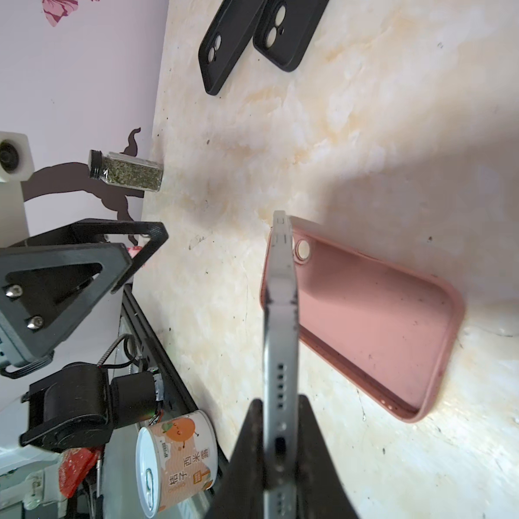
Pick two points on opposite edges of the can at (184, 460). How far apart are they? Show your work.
True size ≈ 8.8 cm
Edge pixels: (136, 476), (217, 450)
Size in pixels = √((217 - 136)² + (476 - 450)²) = 85 px
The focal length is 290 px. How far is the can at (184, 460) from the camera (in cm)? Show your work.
Distance = focal length · true size / size in pixels = 290 · 8.8 / 85 = 30.0 cm
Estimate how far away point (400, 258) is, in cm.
16.9
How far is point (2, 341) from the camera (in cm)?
17.6
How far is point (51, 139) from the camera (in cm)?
53.8
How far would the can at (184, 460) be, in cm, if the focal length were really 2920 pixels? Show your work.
Distance = focal length · true size / size in pixels = 2920 · 8.8 / 85 = 302.3 cm
